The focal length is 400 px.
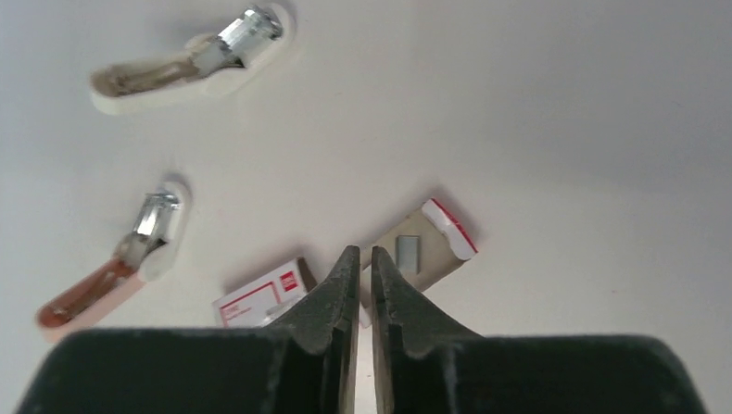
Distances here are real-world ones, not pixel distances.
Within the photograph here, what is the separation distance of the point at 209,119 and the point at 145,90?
0.047 metres

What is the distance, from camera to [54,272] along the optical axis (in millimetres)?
308

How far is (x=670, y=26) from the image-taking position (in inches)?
7.07

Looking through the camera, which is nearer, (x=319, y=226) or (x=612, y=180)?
(x=612, y=180)

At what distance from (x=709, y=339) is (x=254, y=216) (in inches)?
9.81

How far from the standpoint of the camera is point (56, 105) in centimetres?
29.2

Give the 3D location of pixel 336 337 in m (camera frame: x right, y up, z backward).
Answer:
(-0.005, -0.023, -0.070)

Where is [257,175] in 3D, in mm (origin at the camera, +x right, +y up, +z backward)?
(-68, 20, -249)

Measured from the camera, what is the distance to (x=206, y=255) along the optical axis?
0.870 ft

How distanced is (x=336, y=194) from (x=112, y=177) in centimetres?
17.1

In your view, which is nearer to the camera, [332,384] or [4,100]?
[332,384]

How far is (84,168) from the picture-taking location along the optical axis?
0.951 ft

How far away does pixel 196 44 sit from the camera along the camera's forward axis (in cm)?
22.9

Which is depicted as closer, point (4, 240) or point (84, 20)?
point (84, 20)

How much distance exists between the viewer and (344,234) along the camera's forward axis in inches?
9.25

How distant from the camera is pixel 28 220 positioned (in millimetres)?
312

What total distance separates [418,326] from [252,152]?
0.651 feet

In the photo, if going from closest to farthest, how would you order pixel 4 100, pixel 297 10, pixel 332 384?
1. pixel 332 384
2. pixel 297 10
3. pixel 4 100

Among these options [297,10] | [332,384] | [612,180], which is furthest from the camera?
[297,10]

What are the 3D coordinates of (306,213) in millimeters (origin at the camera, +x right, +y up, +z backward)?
(-36, -4, -241)

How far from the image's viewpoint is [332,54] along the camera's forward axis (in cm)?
22.8

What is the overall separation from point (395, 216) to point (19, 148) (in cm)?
30.0

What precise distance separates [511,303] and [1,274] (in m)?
0.394
